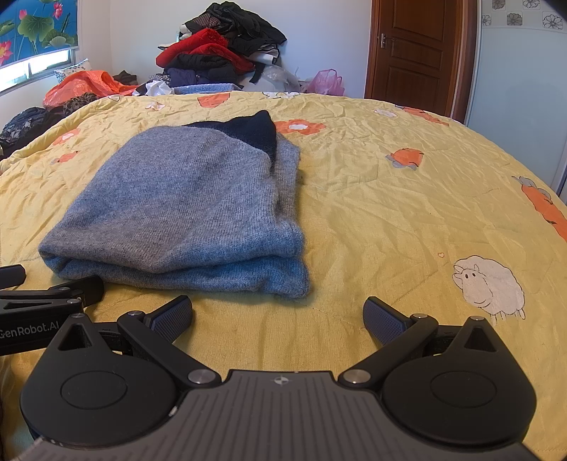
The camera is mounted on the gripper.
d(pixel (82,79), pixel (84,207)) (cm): 106.2
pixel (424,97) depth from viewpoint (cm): 194.0
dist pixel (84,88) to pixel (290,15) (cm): 187.2
